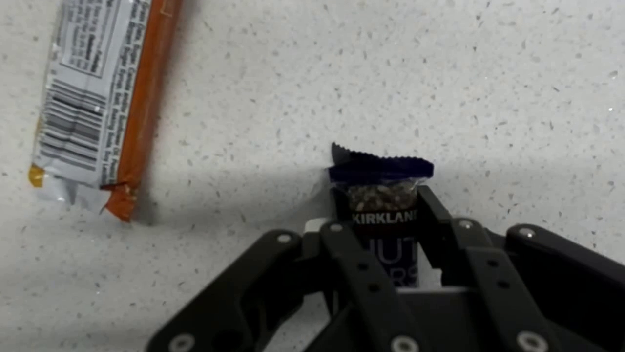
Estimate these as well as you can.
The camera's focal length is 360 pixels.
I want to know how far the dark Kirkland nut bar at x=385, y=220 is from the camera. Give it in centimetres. 15.2cm.
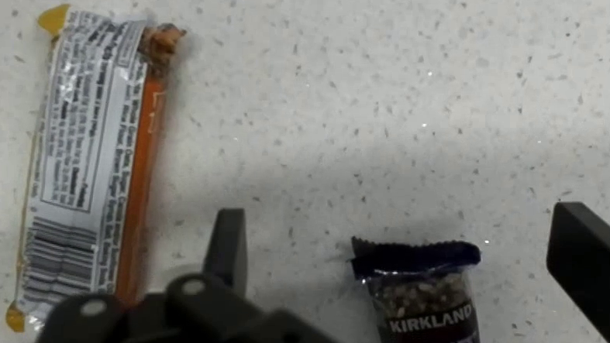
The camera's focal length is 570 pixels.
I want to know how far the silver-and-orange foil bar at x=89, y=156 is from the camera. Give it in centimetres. 18.3cm.
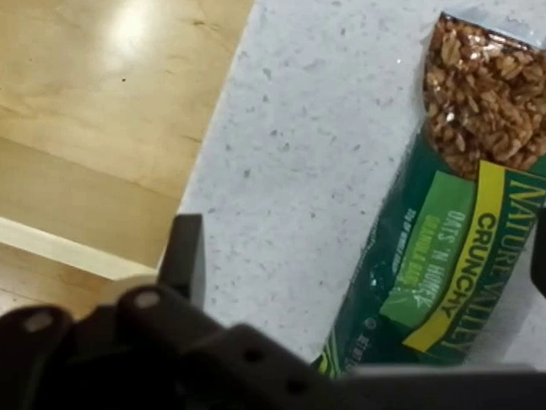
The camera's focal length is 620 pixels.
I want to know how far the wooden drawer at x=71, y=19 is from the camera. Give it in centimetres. 33.3cm.
